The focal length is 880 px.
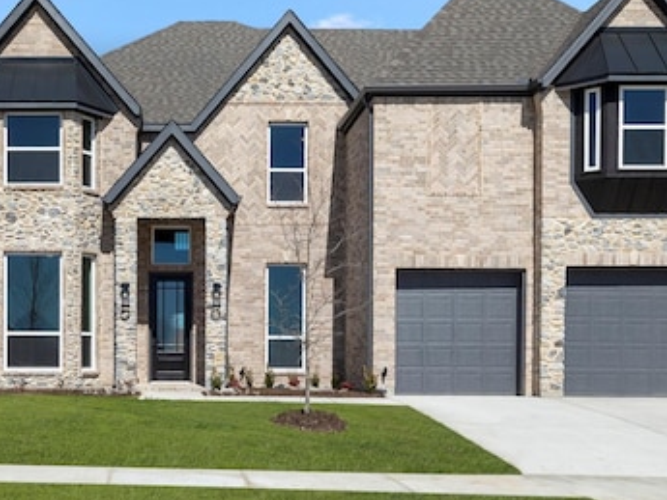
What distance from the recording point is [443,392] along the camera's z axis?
2236 centimetres

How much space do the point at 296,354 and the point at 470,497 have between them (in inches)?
526

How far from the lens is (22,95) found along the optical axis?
73.0 feet

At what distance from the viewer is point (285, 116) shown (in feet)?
80.2

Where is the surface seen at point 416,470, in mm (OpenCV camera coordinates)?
(1238, 3283, 13175)

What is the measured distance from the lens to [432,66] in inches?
890

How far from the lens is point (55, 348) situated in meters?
22.3

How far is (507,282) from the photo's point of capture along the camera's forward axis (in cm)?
2240

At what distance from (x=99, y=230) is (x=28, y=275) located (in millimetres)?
2112

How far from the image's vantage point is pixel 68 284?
22.4 metres

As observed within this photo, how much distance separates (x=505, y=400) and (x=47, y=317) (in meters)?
11.6

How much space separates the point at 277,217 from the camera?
79.8ft

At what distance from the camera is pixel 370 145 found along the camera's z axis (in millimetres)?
22283

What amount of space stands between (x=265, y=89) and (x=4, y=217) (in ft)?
25.2

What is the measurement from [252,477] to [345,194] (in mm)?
13326

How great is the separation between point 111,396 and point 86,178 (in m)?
5.96

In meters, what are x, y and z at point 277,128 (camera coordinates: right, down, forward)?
(-1.57, -3.40, 24.57)

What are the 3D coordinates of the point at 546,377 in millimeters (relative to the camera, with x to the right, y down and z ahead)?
(5254, 3148, 21837)
